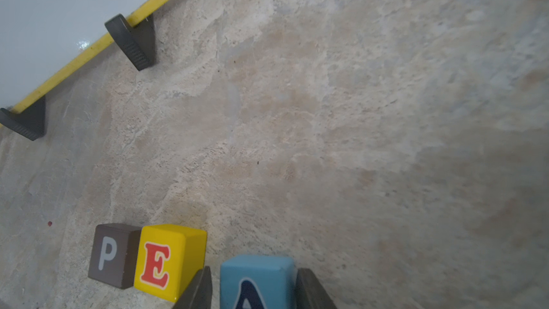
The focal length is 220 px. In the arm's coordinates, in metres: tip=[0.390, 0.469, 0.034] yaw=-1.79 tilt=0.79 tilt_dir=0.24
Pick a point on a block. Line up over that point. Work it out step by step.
Block: pixel (257, 279)
Going straight down, the gripper lands at: (254, 279)
Offset right in the picture ≈ 0.008 m
Offset up in the picture ≈ 0.004 m
Picture right, in the arm's axes = (cos(yaw), sin(yaw)) = (cos(-1.79), sin(-1.79)) = (-0.217, -0.976)
Picture up, in the arm's axes = (-sin(yaw), cos(yaw)) = (0.976, -0.217)
Move = offset right * picture right + offset up * picture up = 0.008 * (-0.217, -0.976) + 0.004 * (0.976, -0.217) = (0.002, -0.009) m
Target = tip + move = (0.390, 0.469) + (0.002, -0.009) = (0.392, 0.460) m
Length of the move = sqrt(0.002^2 + (-0.009)^2) = 0.009 m
Lined up to begin with (within 0.02 m)? 0.009 < 0.02, so yes
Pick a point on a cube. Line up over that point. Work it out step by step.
Cube: pixel (117, 238)
Going straight down, the gripper lands at: (254, 279)
Offset right in the picture ≈ -0.088 m
Offset up in the picture ≈ 0.011 m
Picture right, in the arm's axes = (cos(yaw), sin(yaw)) = (cos(-1.79), sin(-1.79)) = (-0.217, -0.976)
Picture up, in the arm's axes = (-sin(yaw), cos(yaw)) = (0.976, -0.217)
Move = offset right * picture right + offset up * picture up = -0.088 * (-0.217, -0.976) + 0.011 * (0.976, -0.217) = (0.030, 0.084) m
Target = tip + move = (0.390, 0.469) + (0.030, 0.084) = (0.420, 0.553) m
Length of the move = sqrt(0.030^2 + 0.084^2) = 0.089 m
Lined up to begin with (within 0.02 m)? 0.089 >= 0.02, so no
